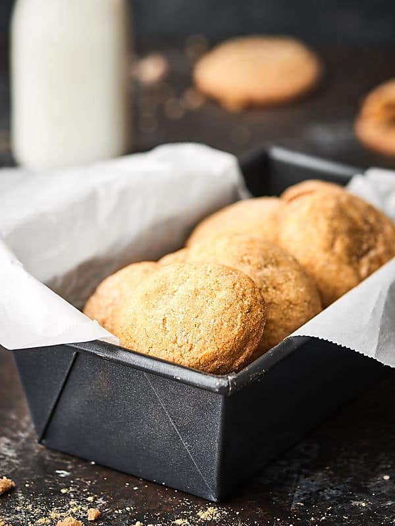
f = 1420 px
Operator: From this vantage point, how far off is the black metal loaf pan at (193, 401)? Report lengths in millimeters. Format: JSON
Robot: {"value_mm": 614}
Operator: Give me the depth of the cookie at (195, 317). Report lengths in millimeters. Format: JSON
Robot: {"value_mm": 630}
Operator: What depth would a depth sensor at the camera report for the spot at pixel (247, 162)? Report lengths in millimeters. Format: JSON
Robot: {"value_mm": 815}
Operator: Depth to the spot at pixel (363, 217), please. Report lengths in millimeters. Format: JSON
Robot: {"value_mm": 730}
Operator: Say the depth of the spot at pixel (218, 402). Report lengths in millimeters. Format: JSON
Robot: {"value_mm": 609}
